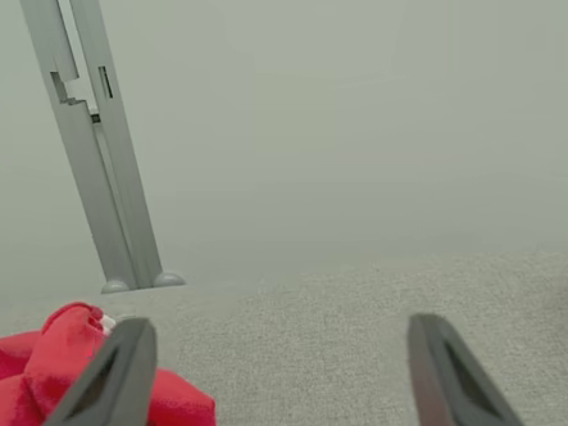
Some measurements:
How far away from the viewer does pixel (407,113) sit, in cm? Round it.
74 cm
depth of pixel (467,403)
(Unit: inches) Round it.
3 in
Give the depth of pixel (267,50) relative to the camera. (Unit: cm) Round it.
72 cm
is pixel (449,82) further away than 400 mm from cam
Yes
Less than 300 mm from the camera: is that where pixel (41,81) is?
No
